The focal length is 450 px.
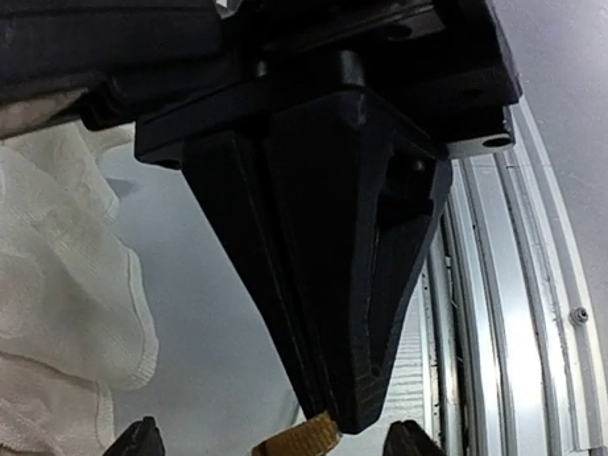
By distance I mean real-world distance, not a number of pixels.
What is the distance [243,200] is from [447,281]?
0.21 m

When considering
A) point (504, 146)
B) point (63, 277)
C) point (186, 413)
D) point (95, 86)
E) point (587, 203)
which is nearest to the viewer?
point (95, 86)

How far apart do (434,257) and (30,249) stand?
23.6cm

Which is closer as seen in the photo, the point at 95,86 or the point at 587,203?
the point at 95,86

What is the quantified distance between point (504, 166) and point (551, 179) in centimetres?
4.0

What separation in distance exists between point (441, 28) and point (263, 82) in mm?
40

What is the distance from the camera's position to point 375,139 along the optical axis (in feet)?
0.29

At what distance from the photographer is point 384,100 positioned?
3.93 inches

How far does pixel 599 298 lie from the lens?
258 mm

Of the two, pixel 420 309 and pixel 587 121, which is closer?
pixel 420 309

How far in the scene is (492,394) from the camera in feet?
0.77

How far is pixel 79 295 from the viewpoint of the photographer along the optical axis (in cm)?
16.5

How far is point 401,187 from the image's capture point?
0.12 metres

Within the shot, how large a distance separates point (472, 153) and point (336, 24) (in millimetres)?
61

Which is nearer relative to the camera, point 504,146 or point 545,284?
point 504,146

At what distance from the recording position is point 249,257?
0.339 ft

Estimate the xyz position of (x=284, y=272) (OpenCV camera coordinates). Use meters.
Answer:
(-0.005, 0.010, 0.102)

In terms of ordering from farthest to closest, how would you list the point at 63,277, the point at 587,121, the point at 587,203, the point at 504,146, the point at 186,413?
the point at 587,121, the point at 587,203, the point at 186,413, the point at 63,277, the point at 504,146

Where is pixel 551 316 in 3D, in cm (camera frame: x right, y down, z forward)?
(15.9, 5.7, 25.5)

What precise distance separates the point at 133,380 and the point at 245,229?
0.12m

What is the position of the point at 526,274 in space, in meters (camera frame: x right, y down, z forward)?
(0.147, 0.031, 0.271)

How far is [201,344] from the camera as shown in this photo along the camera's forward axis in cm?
26.8

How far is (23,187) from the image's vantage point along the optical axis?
0.533 ft
